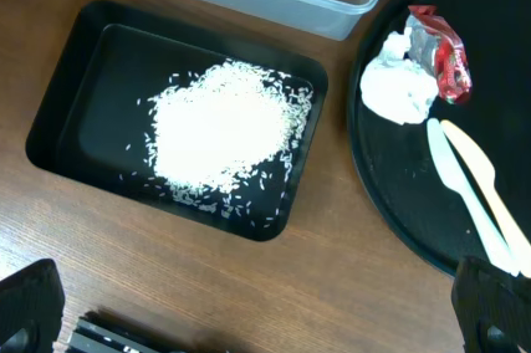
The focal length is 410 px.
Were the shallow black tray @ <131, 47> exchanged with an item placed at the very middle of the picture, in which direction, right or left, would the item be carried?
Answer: left
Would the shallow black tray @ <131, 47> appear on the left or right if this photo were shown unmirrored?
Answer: left
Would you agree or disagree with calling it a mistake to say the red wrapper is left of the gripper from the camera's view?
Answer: agree
